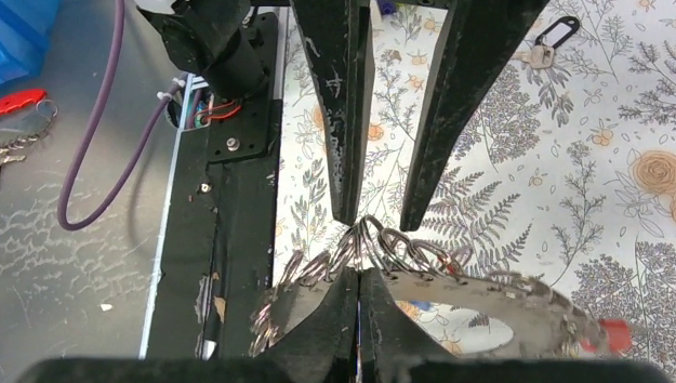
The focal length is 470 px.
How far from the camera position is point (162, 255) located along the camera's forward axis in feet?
1.572

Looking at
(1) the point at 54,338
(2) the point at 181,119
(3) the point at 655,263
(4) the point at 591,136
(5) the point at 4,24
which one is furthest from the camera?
(5) the point at 4,24

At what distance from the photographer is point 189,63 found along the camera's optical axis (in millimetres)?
452

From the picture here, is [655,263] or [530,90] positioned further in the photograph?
[530,90]

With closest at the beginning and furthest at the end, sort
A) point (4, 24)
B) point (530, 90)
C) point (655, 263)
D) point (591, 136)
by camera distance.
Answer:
point (655, 263), point (591, 136), point (530, 90), point (4, 24)

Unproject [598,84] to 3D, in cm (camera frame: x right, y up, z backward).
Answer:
(23.4, 9.6, -41.1)

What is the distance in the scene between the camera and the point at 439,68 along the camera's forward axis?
11.9 centimetres

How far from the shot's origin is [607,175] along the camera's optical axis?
0.373m

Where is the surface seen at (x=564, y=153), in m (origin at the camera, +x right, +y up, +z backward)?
(0.194, 0.033, -0.393)

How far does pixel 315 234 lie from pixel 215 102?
0.692 ft

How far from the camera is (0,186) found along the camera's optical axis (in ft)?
2.001

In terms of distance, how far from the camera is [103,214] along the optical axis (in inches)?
20.91

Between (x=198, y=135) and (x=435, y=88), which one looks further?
(x=198, y=135)

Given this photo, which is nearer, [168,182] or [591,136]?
[591,136]

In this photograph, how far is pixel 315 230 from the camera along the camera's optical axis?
0.439 m

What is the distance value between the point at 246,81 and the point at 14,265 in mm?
338

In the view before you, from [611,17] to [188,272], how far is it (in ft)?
1.551

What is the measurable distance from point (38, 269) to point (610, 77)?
61.7cm

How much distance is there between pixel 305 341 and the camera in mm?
86

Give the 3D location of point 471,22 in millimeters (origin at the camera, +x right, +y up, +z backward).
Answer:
(31, 39, -110)

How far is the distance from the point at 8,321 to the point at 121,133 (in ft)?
0.788

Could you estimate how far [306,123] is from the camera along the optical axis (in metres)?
0.499

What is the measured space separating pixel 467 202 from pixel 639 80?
0.610 ft
